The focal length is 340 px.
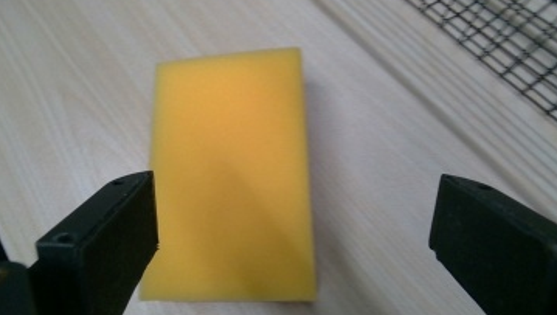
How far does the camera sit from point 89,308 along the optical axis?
0.195 ft

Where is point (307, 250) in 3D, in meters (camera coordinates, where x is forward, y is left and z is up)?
(0.131, -0.011, -0.036)

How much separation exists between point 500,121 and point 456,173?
34 mm

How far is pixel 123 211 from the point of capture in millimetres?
72

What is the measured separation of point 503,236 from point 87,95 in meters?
0.211

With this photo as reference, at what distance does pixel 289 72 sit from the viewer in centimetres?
15.2

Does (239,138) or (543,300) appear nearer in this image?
(543,300)

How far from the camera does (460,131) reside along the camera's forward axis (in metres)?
0.168

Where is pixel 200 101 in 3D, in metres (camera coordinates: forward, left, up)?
(0.153, 0.036, 0.025)

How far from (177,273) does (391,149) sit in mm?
114

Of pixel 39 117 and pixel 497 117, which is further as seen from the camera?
pixel 39 117

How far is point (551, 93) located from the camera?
0.553ft

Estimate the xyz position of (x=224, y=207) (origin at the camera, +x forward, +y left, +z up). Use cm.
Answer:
(13.8, 2.3, -2.1)

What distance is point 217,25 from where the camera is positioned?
0.202 meters

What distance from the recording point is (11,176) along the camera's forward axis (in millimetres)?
186

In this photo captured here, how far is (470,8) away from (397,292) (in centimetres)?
15.4

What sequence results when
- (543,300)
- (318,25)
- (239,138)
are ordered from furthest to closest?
1. (318,25)
2. (239,138)
3. (543,300)

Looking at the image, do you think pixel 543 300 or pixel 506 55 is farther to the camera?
pixel 506 55

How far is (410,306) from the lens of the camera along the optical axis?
147 mm

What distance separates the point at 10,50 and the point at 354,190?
0.779 feet

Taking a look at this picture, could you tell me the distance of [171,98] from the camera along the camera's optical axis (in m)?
0.155

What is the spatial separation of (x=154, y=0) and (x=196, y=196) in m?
0.144

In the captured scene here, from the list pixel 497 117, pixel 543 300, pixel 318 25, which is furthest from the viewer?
pixel 318 25
